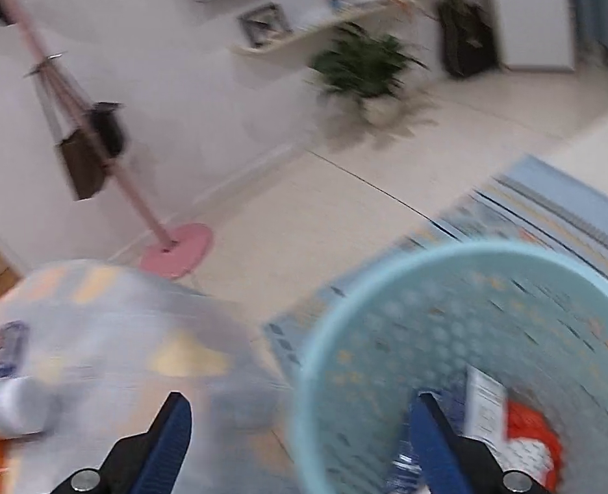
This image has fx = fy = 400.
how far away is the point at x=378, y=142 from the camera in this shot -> 181 centimeters
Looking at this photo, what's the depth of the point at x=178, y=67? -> 153 centimeters
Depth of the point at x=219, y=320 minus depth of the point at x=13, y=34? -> -82 centimeters
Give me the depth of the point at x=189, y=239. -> 170 centimeters
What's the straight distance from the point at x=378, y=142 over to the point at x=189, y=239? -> 96 centimeters
